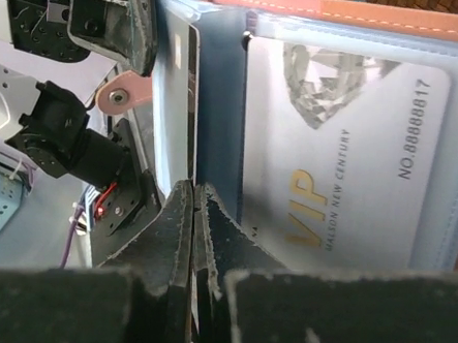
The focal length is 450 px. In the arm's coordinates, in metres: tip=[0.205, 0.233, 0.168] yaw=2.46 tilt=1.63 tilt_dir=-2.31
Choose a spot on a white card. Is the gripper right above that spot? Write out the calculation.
White card: at (342, 110)
Going straight down, the gripper lands at: (414, 319)
Offset right in the image ≈ 0.058 m (as if seen from straight overhead; perspective puts the point's pixel left of the landing spot)
Offset up in the image ≈ -0.010 m (as if seen from straight overhead; perspective puts the point's pixel above the landing spot)
Image right, in the arm's axes = (cos(yaw), sin(yaw)) = (cos(2.46), sin(2.46)) = (-0.777, 0.630)
Image up, in the arm's axes = (-sin(yaw), cos(yaw)) = (-0.630, -0.777)
Move = offset right · image right + offset up · image up = 0.058 · (-0.777, 0.630) + (-0.010) · (-0.630, -0.777) = (-0.039, 0.044) m
New position = tip + move = (0.205, 0.233) + (-0.039, 0.044) = (0.166, 0.277) m
Distance to move = √((-0.039)² + 0.044²) = 0.059 m
Lined up (within 0.02 m)? 0.059 ≥ 0.02, so no
